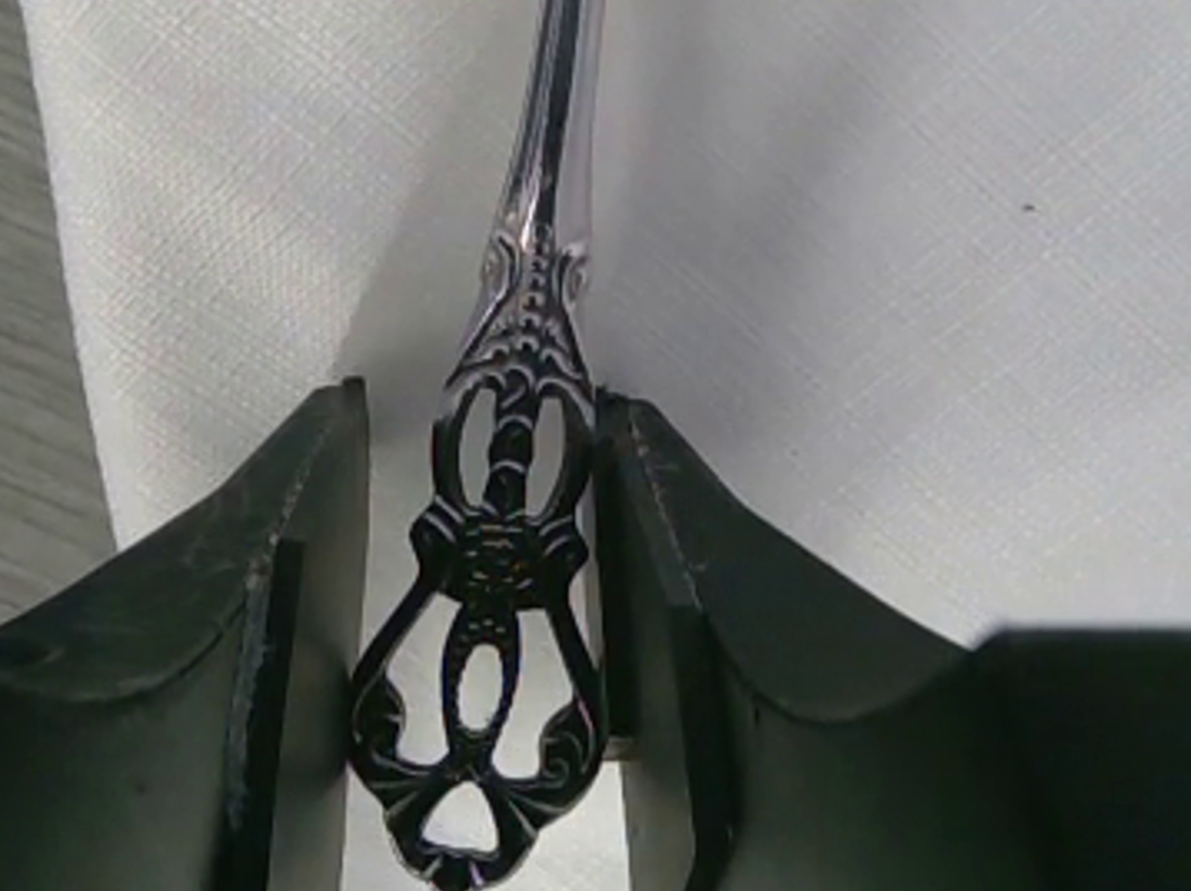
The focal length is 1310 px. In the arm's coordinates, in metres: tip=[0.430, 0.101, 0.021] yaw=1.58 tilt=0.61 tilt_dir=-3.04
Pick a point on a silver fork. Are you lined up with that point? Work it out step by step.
Silver fork: pixel (497, 550)
Going straight down, the gripper lands at: (489, 424)
Gap right in the image ≈ 0.003 m
Gap up in the image ≈ -0.002 m
Image right, in the arm's axes = (cos(yaw), sin(yaw)) = (cos(1.58), sin(1.58)) = (-0.009, 1.000)
Image up, in the arm's axes = (-sin(yaw), cos(yaw)) = (-1.000, -0.009)
Move = gap right × image right + gap up × image up = 0.003 × (-0.009, 1.000) + (-0.002) × (-1.000, -0.009) = (0.002, 0.003) m
Goal = tip + move = (0.430, 0.101) + (0.002, 0.003) = (0.432, 0.104) m
Length of the move = √(0.002² + 0.003²) = 0.004 m
Lined up (within 0.02 m)? 0.004 < 0.02, so yes
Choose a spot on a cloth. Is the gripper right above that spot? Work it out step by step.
Cloth: pixel (1089, 134)
Going straight down, the gripper lands at: (489, 424)
Gap right in the image ≈ 0.063 m
Gap up in the image ≈ 0.035 m
Image right, in the arm's axes = (cos(yaw), sin(yaw)) = (cos(1.58), sin(1.58)) = (-0.009, 1.000)
Image up, in the arm's axes = (-sin(yaw), cos(yaw)) = (-1.000, -0.009)
Move = gap right × image right + gap up × image up = 0.063 × (-0.009, 1.000) + 0.035 × (-1.000, -0.009) = (-0.036, 0.063) m
Goal = tip + move = (0.430, 0.101) + (-0.036, 0.063) = (0.394, 0.164) m
Length of the move = √((-0.036)² + 0.063²) = 0.073 m
Lined up (within 0.02 m)? 0.073 ≥ 0.02, so no
